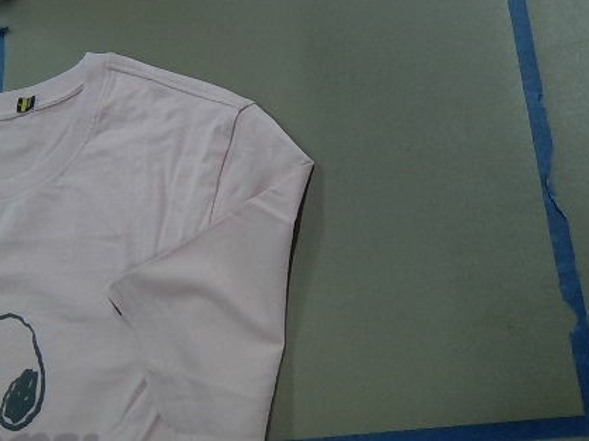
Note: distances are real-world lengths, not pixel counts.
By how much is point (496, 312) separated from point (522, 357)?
2.6 centimetres

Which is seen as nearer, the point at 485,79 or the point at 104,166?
the point at 485,79

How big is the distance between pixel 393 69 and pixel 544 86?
0.091 m

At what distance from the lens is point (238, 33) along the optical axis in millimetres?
457

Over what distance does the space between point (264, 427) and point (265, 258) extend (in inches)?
3.88

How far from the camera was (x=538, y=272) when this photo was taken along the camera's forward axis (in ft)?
1.114

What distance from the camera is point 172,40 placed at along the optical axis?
0.478 metres

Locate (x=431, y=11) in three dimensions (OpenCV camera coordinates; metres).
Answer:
(0.086, -0.130, 0.402)

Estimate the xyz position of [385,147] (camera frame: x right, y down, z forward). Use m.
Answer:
(0.055, -0.044, 0.392)

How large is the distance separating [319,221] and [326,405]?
0.108 metres

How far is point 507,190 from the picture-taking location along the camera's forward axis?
35.6cm

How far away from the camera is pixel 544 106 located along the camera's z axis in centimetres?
35.9

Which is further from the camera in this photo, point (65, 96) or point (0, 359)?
point (65, 96)

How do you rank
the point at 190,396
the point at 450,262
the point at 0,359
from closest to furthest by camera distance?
1. the point at 450,262
2. the point at 190,396
3. the point at 0,359

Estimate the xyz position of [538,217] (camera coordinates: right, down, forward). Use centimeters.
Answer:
(13.2, -0.2, 34.6)

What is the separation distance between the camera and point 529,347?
33.3 cm

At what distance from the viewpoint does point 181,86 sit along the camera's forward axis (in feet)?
1.523

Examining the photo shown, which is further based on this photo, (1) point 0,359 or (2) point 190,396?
(1) point 0,359

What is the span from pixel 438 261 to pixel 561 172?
3.23 inches

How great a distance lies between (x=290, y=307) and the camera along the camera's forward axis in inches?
15.40

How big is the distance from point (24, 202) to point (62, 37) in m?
0.135

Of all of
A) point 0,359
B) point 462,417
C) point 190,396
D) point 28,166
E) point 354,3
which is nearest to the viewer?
point 462,417

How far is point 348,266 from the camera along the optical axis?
383 millimetres
